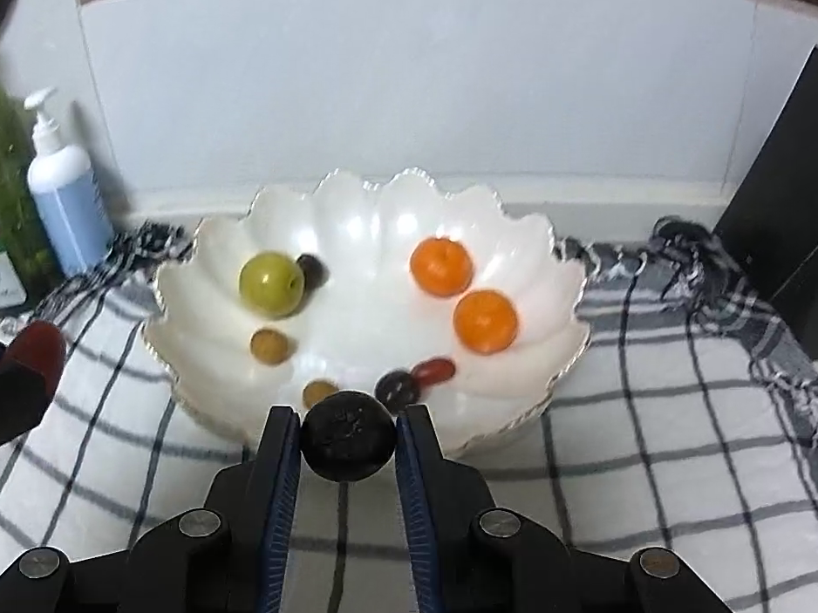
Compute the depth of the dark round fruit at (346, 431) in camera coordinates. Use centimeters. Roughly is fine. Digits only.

12

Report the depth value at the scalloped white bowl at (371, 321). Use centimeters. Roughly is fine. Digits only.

40

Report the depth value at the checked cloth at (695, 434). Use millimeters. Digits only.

291

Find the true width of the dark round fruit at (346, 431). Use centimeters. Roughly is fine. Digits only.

2

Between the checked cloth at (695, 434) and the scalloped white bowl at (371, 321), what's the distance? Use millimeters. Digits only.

249

